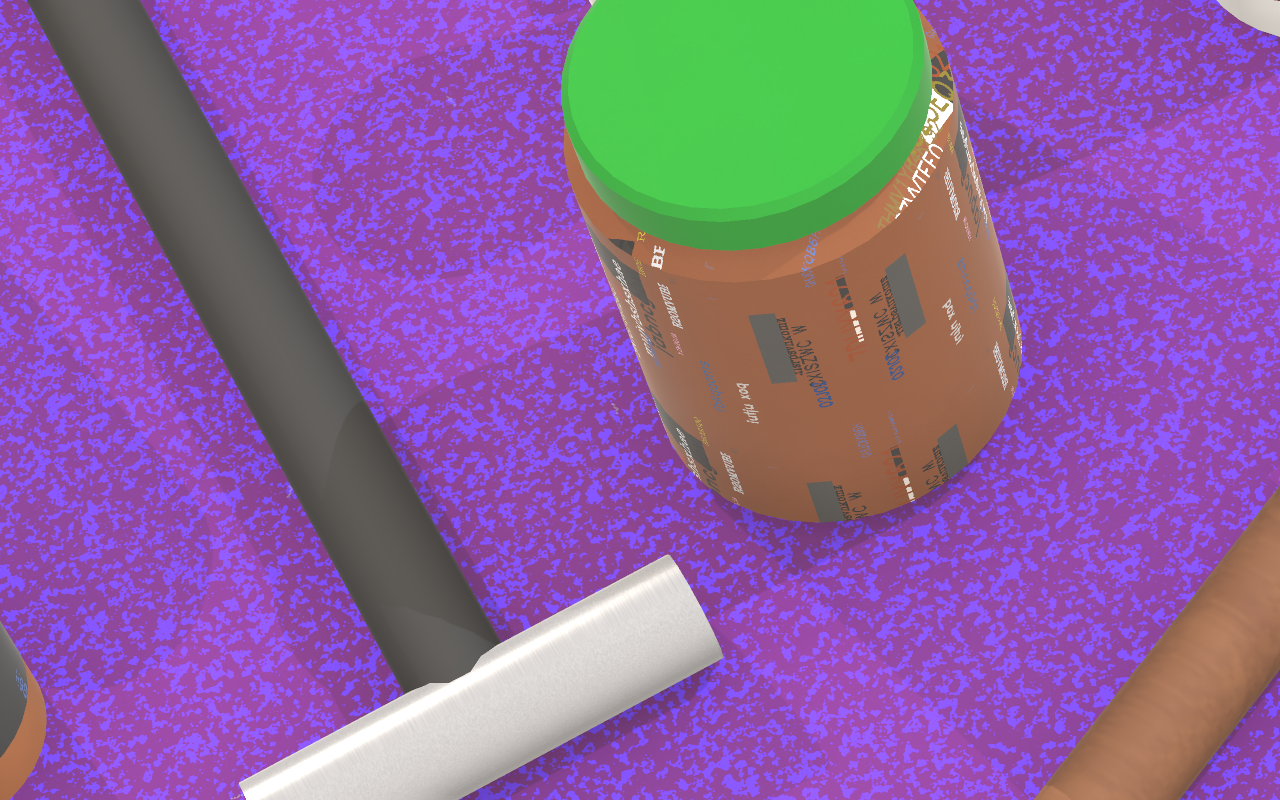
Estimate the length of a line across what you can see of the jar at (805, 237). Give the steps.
Actual size ≈ 8.5 cm
Opposite edges: (612, 291), (983, 189)
Size in pixels = √((983 - 612)² + (291 - 189)²) = 385 px
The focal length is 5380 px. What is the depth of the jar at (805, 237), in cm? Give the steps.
Depth = focal length · actual size / size in pixels = 5380 · 8.5 / 385 = 118.8 cm
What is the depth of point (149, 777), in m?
1.243
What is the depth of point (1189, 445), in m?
1.233
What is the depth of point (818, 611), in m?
1.230
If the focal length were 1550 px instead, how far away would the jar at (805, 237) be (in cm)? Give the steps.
Depth = focal length · actual size / size in pixels = 1550 · 8.5 / 385 = 34.2 cm
